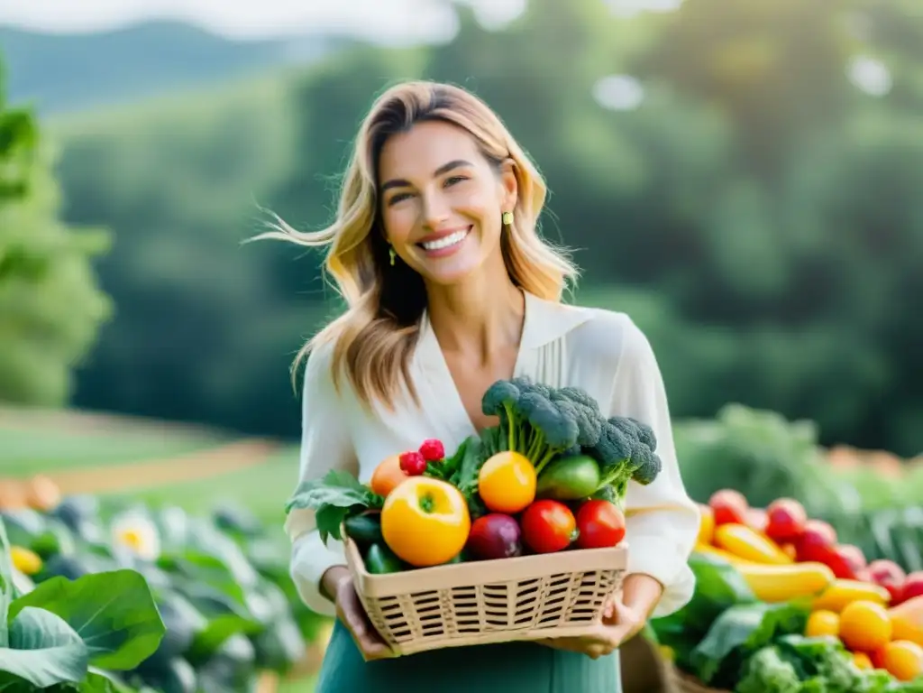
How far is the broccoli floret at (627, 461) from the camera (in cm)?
161.9
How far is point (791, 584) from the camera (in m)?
2.729
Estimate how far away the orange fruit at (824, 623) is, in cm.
259.2
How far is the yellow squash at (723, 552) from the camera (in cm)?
284.4
